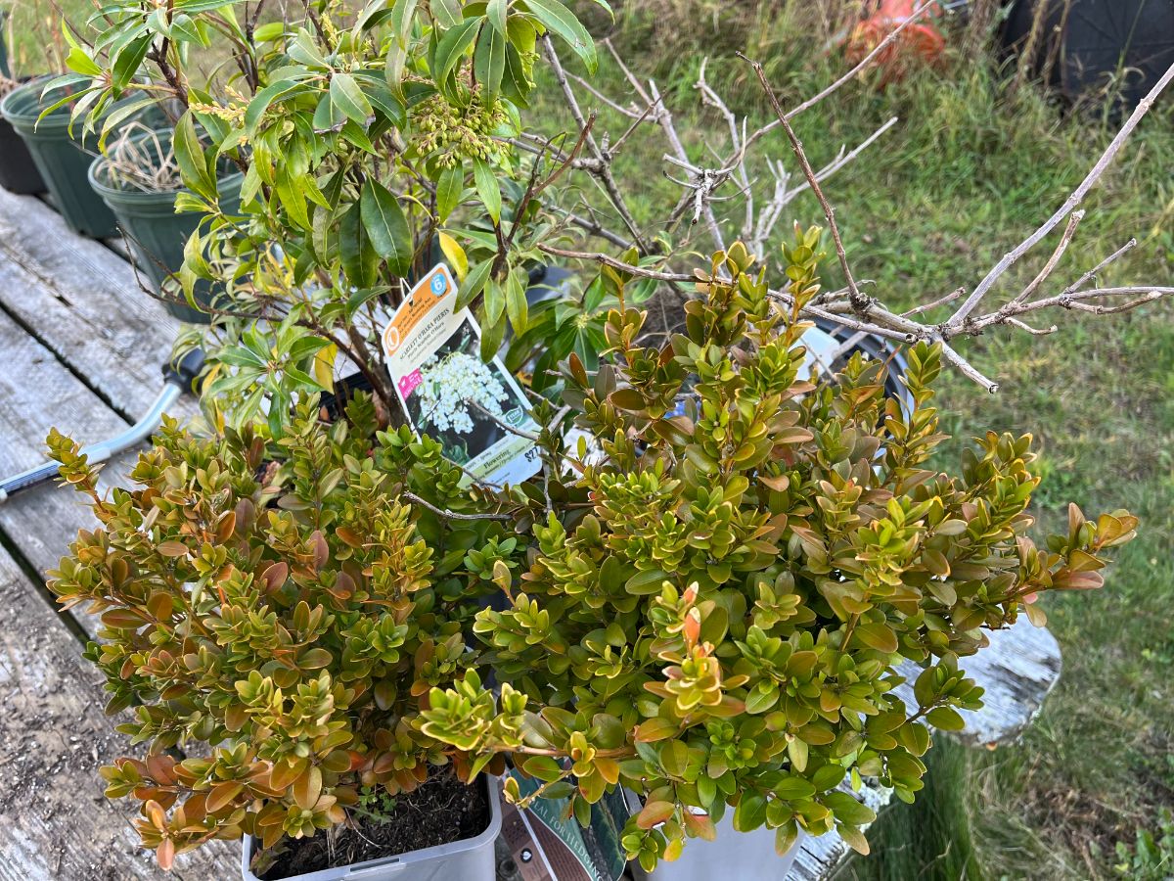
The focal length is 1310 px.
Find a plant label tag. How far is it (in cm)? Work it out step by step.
Location: (458, 386)
Edge pixels: (409, 294), (512, 482)
Size in the image = sqrt((512 - 409)^2 + (482 - 294)^2) = 214 px
Actual size: about 13.0 cm
Distance = focal length * actual size / size in the image = 1310 * 13.0 / 214 = 79.6 cm
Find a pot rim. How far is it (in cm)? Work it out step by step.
Location: (151, 195)
Edge pixels: (89, 180), (243, 181)
Size in the image = sqrt((243 - 89)^2 + (181 - 180)^2) = 154 px
Actual size: about 13.6 cm
Distance = focal length * actual size / size in the image = 1310 * 13.6 / 154 = 115.7 cm
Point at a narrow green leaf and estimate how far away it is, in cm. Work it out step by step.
Location: (386, 225)
Edge pixels: (368, 177), (405, 274)
Size in the image = sqrt((405 - 368)^2 + (274 - 177)^2) = 104 px
Actual size: about 5.9 cm
Distance = focal length * actual size / size in the image = 1310 * 5.9 / 104 = 74.3 cm
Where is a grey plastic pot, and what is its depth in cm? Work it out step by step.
Location: (159, 224)
Edge pixels: (134, 137), (206, 321)
Size in the image = sqrt((206 - 134)^2 + (321 - 137)^2) = 198 px
Actual size: about 18.0 cm
Distance = focal length * actual size / size in the image = 1310 * 18.0 / 198 = 119.1 cm
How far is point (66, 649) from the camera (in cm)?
88.8
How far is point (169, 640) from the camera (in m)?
0.684
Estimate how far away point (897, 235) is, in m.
1.572
